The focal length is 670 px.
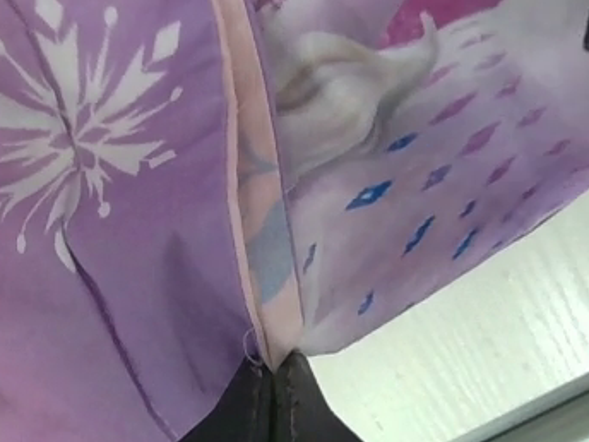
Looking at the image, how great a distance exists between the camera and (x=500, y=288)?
0.231m

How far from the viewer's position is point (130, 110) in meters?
0.186

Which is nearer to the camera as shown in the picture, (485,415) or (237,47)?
(237,47)

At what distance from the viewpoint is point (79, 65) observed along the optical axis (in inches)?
7.13

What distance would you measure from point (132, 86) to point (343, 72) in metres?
0.058

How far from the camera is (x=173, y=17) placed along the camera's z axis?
0.581 feet

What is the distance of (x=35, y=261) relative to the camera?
0.662ft

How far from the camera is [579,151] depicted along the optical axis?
0.686ft

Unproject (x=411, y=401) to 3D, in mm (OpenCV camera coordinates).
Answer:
(44, 68, 248)

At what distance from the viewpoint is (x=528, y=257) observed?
22.8cm

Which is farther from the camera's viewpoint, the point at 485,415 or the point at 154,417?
the point at 485,415

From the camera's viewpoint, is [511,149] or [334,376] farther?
[334,376]

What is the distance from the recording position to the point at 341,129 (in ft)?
0.645

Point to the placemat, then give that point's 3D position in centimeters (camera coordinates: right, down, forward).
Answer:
(74,127), at (-6.1, -2.6, 18.7)

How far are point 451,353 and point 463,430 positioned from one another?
0.041m

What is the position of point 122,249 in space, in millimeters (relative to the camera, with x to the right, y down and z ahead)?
(-52, 9, 200)

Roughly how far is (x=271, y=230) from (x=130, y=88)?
0.187ft

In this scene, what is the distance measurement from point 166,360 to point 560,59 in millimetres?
150
